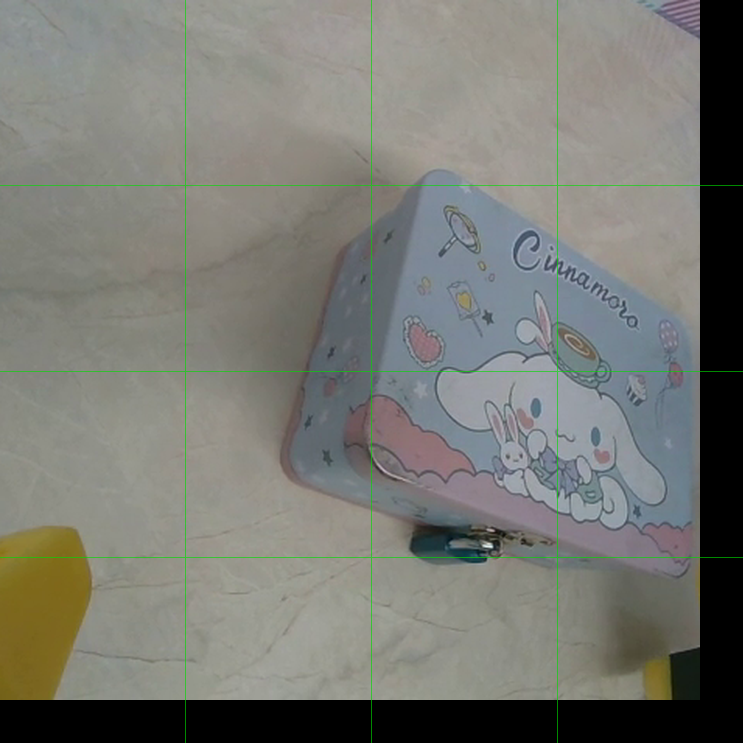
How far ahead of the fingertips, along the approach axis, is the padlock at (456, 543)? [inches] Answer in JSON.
{"answer_in": 4.8}
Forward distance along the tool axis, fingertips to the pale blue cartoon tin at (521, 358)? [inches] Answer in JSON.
{"answer_in": 5.8}
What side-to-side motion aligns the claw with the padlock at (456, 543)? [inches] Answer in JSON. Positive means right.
{"right_in": 1.1}
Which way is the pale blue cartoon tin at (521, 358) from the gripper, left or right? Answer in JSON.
{"answer": "right"}
